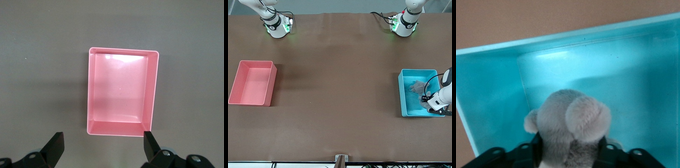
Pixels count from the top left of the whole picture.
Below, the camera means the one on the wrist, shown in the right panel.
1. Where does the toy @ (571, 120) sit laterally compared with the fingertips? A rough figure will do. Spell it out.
three millimetres right
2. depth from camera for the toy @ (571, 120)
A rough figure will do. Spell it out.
one hundred twenty-two millimetres
